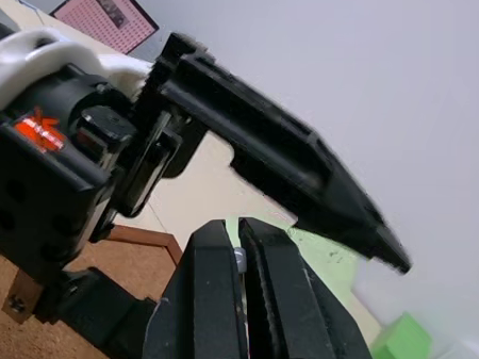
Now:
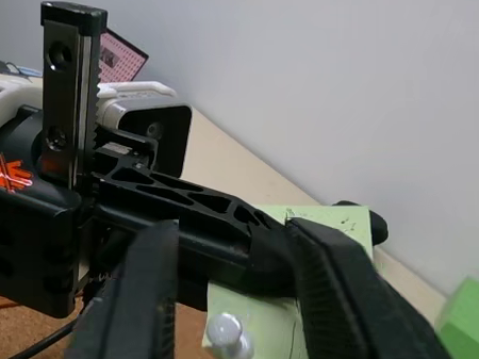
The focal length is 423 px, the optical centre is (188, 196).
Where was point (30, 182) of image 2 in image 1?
moved
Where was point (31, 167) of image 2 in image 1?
moved
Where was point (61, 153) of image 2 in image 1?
moved
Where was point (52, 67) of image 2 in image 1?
moved
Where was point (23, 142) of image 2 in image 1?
moved
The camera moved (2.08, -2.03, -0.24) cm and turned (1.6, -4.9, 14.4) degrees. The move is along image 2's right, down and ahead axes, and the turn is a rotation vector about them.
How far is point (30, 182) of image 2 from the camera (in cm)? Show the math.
Match in image 1: it moved, so can't triangulate
Estimated depth ≈ 11.3 cm
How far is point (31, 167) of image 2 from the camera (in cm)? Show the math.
Match in image 1: it moved, so can't triangulate
Estimated depth ≈ 11.7 cm
